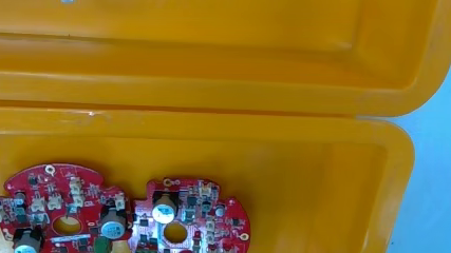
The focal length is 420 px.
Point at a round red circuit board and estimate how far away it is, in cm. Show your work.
Pixel: (212, 233)
Edge pixels: (134, 216), (249, 245)
Apparent size = sqrt((249 - 134)^2 + (245 - 216)^2) = 119 px
Real size: about 8.6 cm
Distance from the camera = focal length * real size / apparent size = 420 * 8.6 / 119 = 30.4 cm
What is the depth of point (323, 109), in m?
0.211
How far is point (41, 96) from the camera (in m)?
0.198
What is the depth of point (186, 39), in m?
0.256
